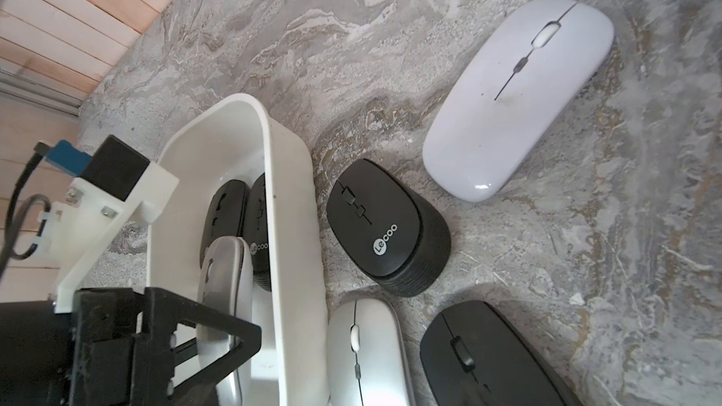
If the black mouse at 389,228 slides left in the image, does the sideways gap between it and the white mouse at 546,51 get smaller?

no

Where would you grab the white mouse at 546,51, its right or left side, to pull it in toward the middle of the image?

left

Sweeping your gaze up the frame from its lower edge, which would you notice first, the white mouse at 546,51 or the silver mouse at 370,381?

the silver mouse

